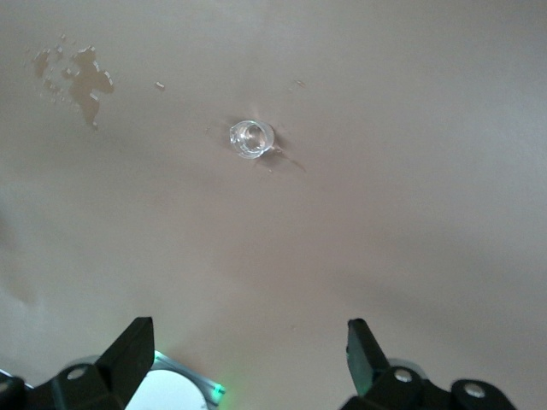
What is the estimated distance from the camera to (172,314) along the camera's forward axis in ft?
1.970

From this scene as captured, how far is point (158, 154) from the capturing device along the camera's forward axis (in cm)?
51.4

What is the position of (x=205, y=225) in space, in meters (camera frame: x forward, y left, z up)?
(0.534, 0.113, -0.032)

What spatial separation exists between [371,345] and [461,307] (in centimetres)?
44.6

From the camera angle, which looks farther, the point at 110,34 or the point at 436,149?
the point at 110,34

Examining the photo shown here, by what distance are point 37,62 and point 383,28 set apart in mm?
516

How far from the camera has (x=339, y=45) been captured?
0.419 m

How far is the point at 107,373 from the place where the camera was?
0.369 feet

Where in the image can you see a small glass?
(252, 139)

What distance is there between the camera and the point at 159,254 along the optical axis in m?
0.568

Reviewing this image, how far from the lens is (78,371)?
0.346ft

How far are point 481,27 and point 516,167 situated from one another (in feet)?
0.581

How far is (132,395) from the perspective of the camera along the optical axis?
5.08 inches

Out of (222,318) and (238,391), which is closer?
(222,318)

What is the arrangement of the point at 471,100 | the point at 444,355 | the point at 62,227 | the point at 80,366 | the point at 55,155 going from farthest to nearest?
the point at 62,227
the point at 55,155
the point at 444,355
the point at 471,100
the point at 80,366

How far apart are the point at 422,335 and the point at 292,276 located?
22.2cm

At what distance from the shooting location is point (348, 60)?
42.2cm

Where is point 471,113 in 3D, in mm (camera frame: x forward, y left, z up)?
(411, -245, 117)
